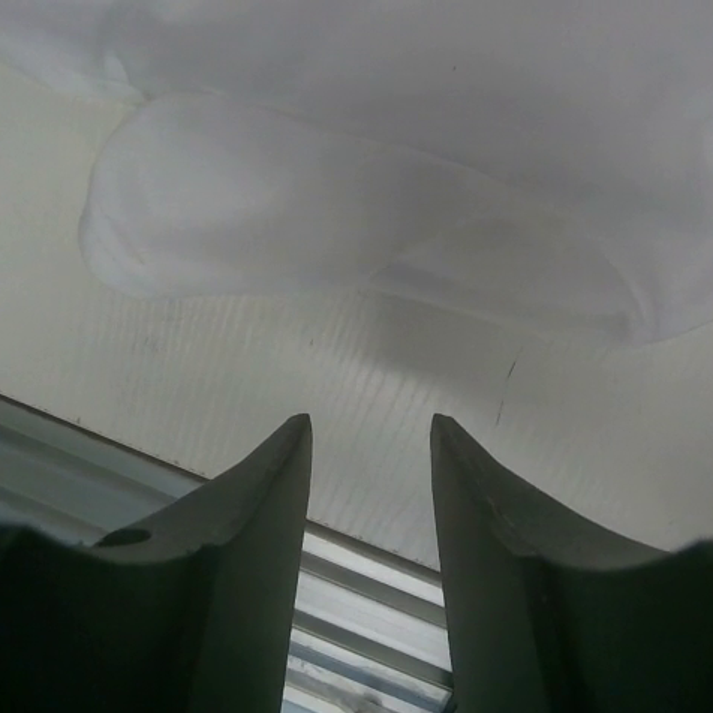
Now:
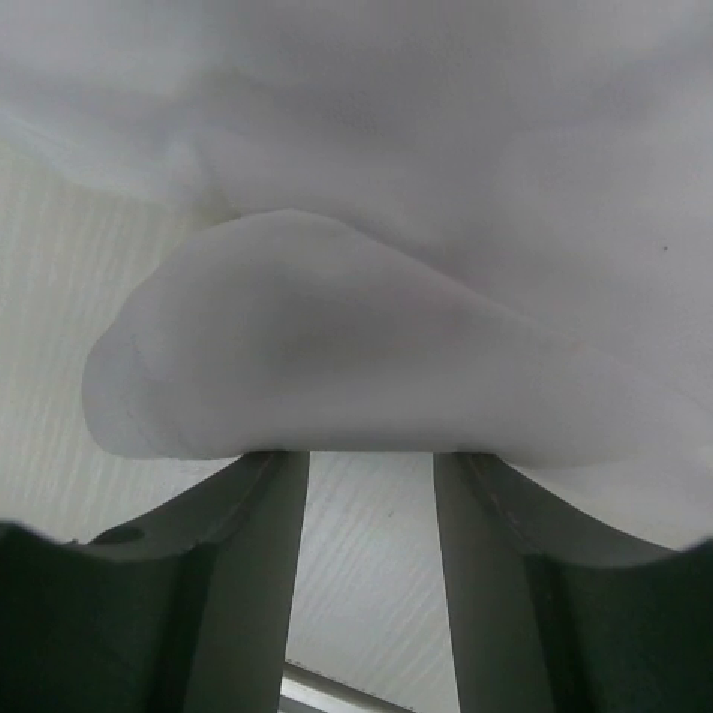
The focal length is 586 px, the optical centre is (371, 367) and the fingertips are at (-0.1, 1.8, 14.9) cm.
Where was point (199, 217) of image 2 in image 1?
[130, 100]
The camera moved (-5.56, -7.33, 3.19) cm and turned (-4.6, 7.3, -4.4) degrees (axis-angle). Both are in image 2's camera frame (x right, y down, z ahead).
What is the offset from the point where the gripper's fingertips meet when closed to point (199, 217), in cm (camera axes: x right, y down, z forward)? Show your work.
Same point in image 1: (130, 100)
Lens distortion: small
Corrected for the turn = (130, 100) rotated by (4.6, -7.3, 4.4) degrees = (50, -2)
Disparity in y = -2 - 217 = -219 px
Pixels from centre = -2 - 367 = -369 px
Depth = (focal length · move down - pixels from centre · move ahead) / disparity = (586 · (-7.33) - (-369) · 3.19) / (-219) = (-4295.38 - (-1177.11)) / (-219) = -3118.27 / (-219) = 14.2 cm
Right of the camera = (x - centre x) · depth / focal length = (199 - 371) · 14.2 / 586 = -4.2 cm
Down from the camera = (y - centre y) · depth / focal length = (217 - 367) · 14.2 / 586 = -3.6 cm
Offset = (right, down, depth) - fingertips = (-4.2, -3.6, 14.2) - (-0.1, 1.8, 14.9) = (-4.1, -5.4, -0.7) cm
Between the fingers? no
